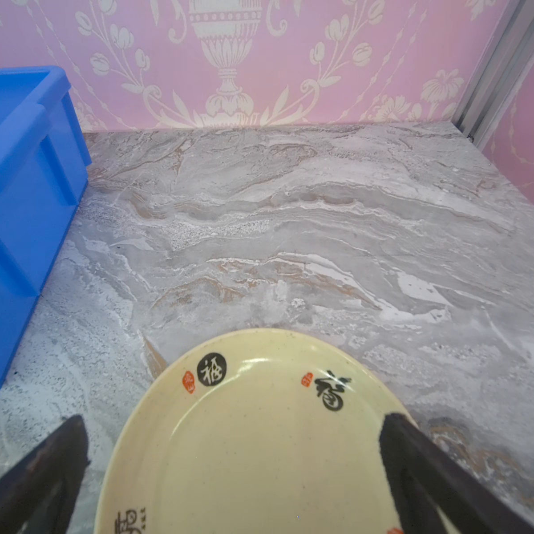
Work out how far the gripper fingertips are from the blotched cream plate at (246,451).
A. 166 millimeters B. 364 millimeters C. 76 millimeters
C
